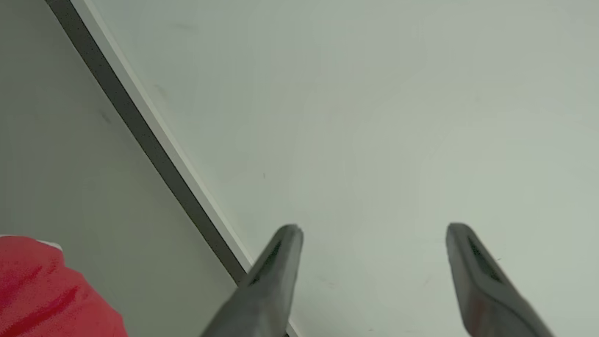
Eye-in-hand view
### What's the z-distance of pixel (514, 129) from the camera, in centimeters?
57.3 cm

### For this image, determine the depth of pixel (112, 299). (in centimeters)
59.8 cm

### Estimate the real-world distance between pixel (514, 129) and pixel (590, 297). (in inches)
18.7 in

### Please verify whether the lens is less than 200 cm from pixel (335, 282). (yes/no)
Yes

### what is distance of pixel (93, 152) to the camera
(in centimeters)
65.4 cm

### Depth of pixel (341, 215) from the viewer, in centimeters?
72.8 cm

